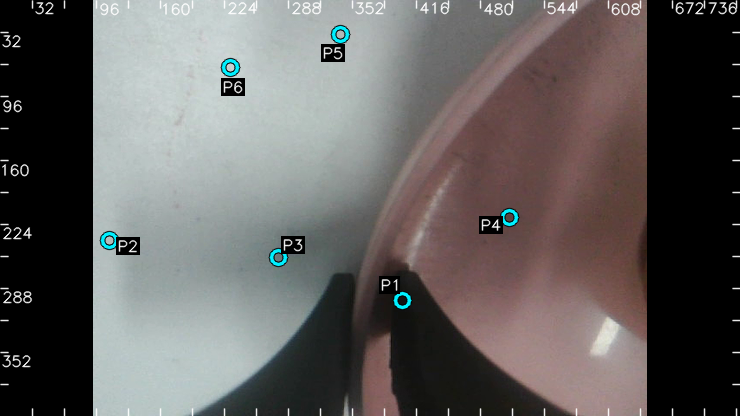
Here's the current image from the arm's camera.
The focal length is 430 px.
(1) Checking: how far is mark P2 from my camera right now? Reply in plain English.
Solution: Measured from the camera, mark P2 is 109 mm away.
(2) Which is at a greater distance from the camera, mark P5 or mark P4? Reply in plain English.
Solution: Of mark P5 and mark P4, the one sitting further away is mark P4.
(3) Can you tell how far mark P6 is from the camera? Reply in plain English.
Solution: Mark P6 is at a depth of 101 mm.
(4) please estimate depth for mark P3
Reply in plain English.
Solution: Measured from the camera, mark P3 is 117 mm away.
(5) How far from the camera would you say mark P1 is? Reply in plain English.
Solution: The camera is separated from mark P1 by 100 mm.
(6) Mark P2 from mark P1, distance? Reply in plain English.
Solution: The direct distance between mark P2 and mark P1 works out to 75 mm.
